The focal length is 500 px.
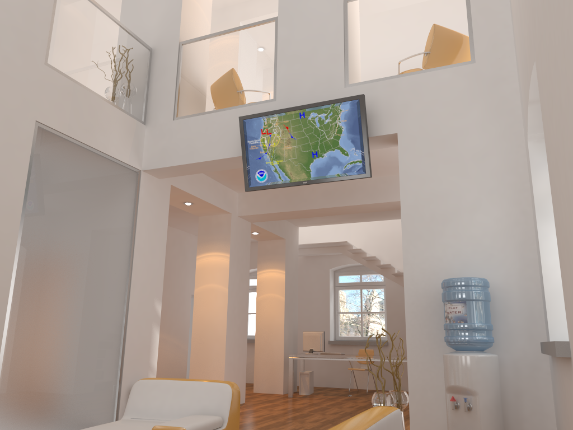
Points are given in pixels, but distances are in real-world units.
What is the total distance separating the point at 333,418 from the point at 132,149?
14.1 feet

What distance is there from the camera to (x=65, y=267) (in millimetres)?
4960

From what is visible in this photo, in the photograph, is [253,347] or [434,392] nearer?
[434,392]

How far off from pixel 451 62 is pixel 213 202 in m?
4.11

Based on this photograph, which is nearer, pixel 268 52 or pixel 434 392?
pixel 434 392

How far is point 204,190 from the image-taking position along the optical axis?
744 cm

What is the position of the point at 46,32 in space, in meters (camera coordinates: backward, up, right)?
(-4.96, 1.82, -2.40)

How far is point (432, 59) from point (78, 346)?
4596 mm

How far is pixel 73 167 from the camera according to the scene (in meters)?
5.16

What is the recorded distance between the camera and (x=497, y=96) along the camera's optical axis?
461 cm

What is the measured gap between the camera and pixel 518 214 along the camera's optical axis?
4.30 metres

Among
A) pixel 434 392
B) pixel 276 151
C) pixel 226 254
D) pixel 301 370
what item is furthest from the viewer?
pixel 301 370

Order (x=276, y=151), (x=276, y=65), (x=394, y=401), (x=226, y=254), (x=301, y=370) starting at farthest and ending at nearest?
(x=301, y=370) → (x=226, y=254) → (x=276, y=65) → (x=276, y=151) → (x=394, y=401)

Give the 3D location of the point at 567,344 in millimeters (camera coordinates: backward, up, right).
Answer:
(-2549, -665, 1444)

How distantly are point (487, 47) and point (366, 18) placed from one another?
52.8 inches

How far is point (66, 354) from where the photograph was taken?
4890 mm

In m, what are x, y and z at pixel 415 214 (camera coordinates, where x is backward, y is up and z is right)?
(-4.66, 0.01, 1.21)

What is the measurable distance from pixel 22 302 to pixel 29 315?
15 centimetres

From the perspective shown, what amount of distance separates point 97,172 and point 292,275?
5596 millimetres

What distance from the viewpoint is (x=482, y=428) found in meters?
3.64

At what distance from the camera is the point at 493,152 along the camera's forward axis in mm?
4505

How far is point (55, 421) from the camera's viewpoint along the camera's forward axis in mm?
4705

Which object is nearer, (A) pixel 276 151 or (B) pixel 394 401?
(B) pixel 394 401
